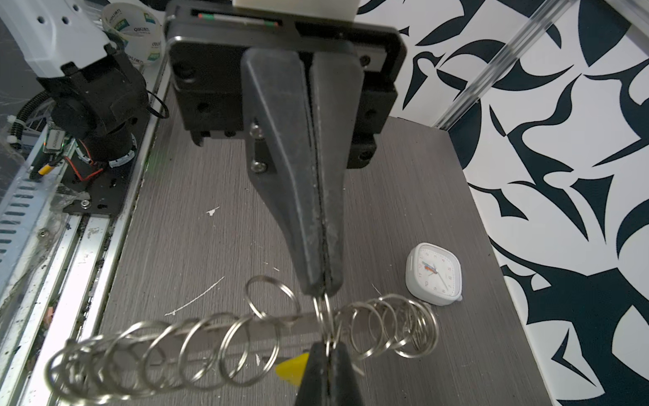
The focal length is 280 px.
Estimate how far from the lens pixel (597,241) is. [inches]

19.7 inches

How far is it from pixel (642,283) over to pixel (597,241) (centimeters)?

8.1 centimeters

